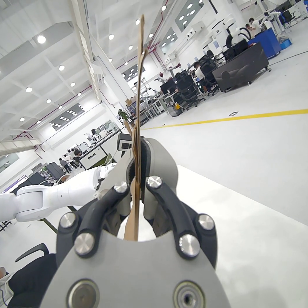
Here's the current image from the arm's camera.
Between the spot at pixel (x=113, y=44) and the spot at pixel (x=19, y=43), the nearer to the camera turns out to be the spot at pixel (x=19, y=43).
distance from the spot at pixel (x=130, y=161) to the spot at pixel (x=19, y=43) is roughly 16.2 ft
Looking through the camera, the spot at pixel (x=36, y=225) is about 9.4 ft away.
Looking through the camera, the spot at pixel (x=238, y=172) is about 3.9 ft away.
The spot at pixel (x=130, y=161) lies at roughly 0.3 ft from the camera.
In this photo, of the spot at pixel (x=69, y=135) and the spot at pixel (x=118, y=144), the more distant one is the spot at pixel (x=69, y=135).
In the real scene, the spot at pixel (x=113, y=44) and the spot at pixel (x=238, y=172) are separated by 18.6 ft, point to point.
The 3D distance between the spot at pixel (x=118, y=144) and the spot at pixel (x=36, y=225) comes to 13.0 ft.
